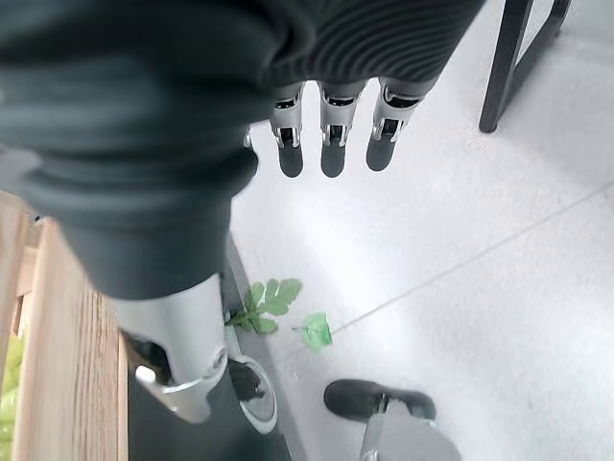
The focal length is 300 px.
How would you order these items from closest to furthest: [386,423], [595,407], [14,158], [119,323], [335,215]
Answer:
1. [14,158]
2. [119,323]
3. [386,423]
4. [595,407]
5. [335,215]

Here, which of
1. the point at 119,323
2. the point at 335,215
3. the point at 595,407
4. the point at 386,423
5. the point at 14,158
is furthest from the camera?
the point at 335,215

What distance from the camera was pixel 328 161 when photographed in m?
0.190

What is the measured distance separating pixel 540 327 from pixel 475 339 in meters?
0.108

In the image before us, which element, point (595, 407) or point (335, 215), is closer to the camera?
point (595, 407)

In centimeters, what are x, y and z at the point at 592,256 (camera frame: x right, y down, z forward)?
(54.5, 2.1, 54.7)

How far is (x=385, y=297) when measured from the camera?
2.049 ft

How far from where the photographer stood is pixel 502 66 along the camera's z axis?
0.562m

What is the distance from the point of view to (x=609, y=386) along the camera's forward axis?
0.473m

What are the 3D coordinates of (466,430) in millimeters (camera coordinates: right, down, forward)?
(291, 310, 505)

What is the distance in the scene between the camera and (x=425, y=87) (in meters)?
0.104

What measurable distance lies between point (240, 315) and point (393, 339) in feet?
1.112

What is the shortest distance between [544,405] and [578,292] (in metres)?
0.207

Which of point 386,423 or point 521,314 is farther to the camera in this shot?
point 521,314

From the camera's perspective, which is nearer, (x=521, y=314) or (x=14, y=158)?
(x=14, y=158)

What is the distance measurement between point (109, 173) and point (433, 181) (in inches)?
29.23

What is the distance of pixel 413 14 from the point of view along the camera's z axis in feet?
0.211

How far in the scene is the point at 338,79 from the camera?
7.9cm

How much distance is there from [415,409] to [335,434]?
0.152 m

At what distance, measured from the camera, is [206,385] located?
98 mm

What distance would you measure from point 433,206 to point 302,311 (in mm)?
372

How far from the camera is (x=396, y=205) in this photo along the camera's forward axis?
698 millimetres

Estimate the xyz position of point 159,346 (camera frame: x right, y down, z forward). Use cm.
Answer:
(-3.7, 2.8, 8.3)
